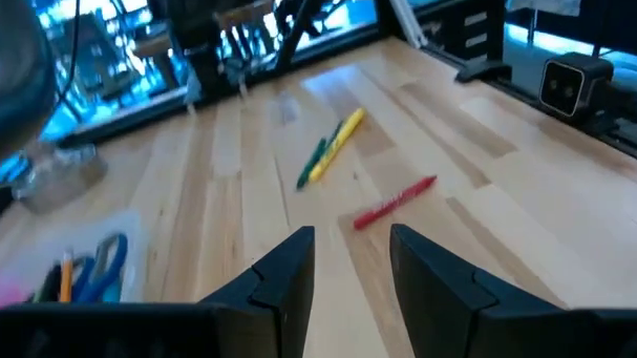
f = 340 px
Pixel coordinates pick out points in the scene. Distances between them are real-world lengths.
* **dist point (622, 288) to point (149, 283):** 34.7 cm
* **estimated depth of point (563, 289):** 19.7 cm
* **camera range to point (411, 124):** 39.1 cm
